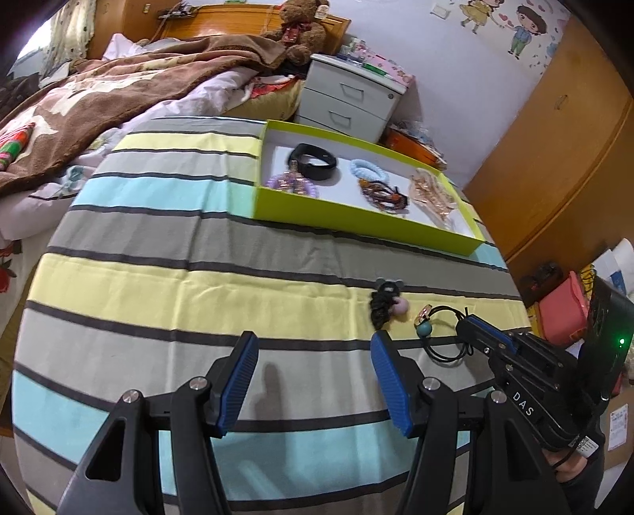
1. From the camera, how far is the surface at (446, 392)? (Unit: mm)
70 mm, roughly.
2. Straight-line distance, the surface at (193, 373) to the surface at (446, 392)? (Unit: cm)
That's roughly 13.0 cm.
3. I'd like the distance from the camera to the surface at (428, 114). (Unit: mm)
The camera is 1068 mm from the surface at (428, 114).
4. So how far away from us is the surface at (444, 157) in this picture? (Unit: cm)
Close to 122.1 cm.
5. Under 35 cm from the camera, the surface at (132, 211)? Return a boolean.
True
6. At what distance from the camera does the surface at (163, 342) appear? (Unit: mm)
Close to 124 mm.
